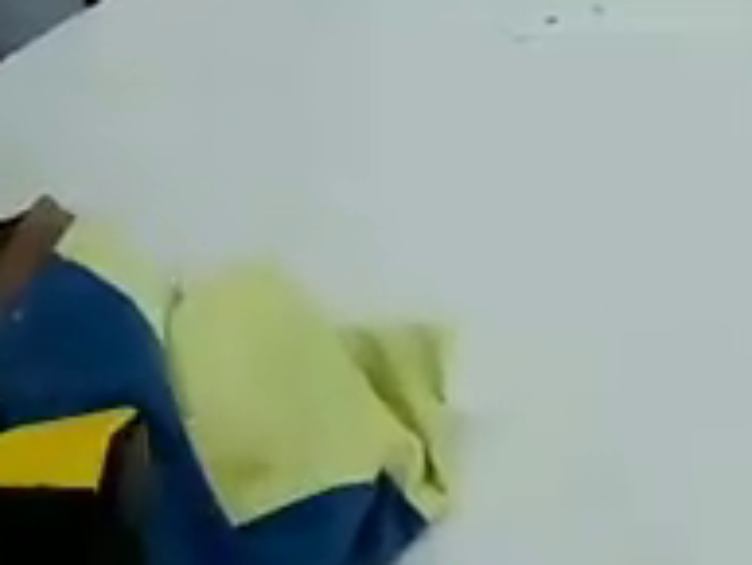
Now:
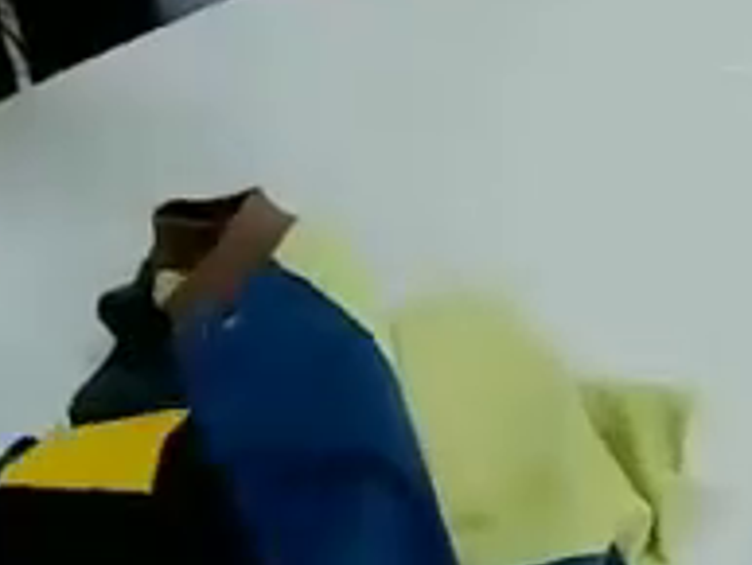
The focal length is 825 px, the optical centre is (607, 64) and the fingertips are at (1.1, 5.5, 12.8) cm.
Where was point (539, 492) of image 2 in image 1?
[306, 434]
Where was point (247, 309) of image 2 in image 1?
[30, 301]
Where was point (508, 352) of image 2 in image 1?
[271, 307]
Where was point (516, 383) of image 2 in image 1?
[279, 335]
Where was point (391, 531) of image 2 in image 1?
[169, 487]
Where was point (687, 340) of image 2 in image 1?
[468, 287]
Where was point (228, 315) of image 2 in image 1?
[15, 310]
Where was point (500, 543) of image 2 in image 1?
[273, 486]
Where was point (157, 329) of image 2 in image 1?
out of view
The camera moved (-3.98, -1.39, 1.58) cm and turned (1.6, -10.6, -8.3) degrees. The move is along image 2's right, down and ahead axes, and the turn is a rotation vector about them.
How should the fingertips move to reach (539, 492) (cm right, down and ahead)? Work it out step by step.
Same point in image 1: (306, 434)
Lens distortion: too large to triangulate
Depth ≈ 18.9 cm
Right of the camera ≈ -1.7 cm
Down from the camera ≈ 10.9 cm
Offset = (right, down, depth) - fingertips = (-1.7, 10.9, 18.9) - (1.1, 5.5, 12.8) = (-2.8, 5.4, 6.1) cm
Between the fingers? no
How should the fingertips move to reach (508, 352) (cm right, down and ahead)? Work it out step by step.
Same point in image 1: (271, 307)
Lens distortion: too large to triangulate
Depth ≈ 22.8 cm
Right of the camera ≈ -2.9 cm
Down from the camera ≈ 8.4 cm
Offset = (right, down, depth) - fingertips = (-2.9, 8.4, 22.8) - (1.1, 5.5, 12.8) = (-4.0, 2.9, 10.0) cm
Between the fingers? no
